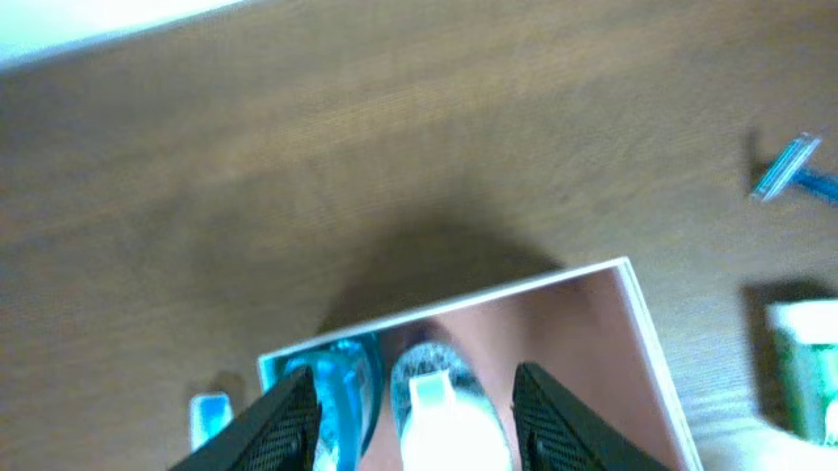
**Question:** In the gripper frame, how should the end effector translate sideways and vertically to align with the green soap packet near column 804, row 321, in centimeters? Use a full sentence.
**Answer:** The sideways and vertical offset from the gripper's axis to the green soap packet near column 804, row 321 is 24.1 centimeters to the right and 9.2 centimeters down.

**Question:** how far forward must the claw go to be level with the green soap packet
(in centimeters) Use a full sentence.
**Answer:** Moving straight along its axis, the tool tip reaches the level of the green soap packet after 14.3 centimeters.

